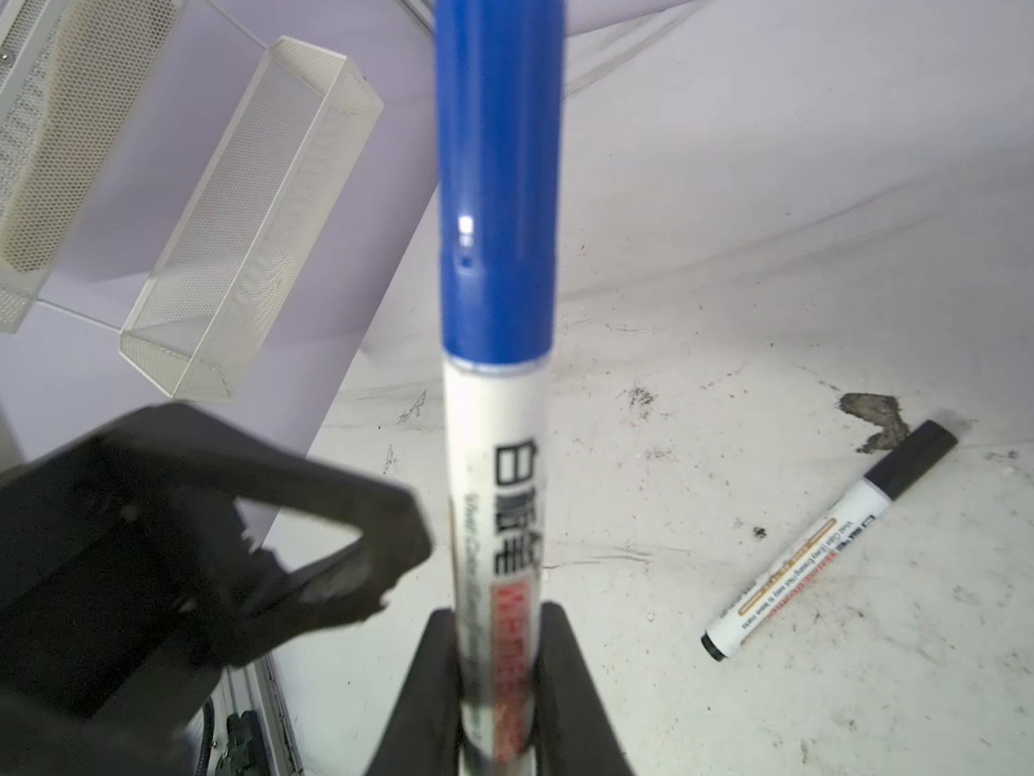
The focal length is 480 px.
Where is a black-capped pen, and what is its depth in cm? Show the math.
Position in the image: (831, 541)
Opposite edges: (707, 651), (944, 427)
Span in the image = sqrt((944 - 707)**2 + (651 - 427)**2) = 326 px
Real span ~ 13.7 cm
Distance = focal length * real span / span in the image = 480 * 13.7 / 326 = 20.2 cm
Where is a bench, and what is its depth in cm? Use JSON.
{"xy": [967, 682], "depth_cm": 17.8}
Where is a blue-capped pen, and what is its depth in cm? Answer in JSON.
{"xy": [494, 444], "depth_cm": 5.5}
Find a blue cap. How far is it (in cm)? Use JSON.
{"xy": [498, 162], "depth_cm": 4.5}
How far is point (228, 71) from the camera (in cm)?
49.7
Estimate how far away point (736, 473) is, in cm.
25.8
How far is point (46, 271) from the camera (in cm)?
38.2
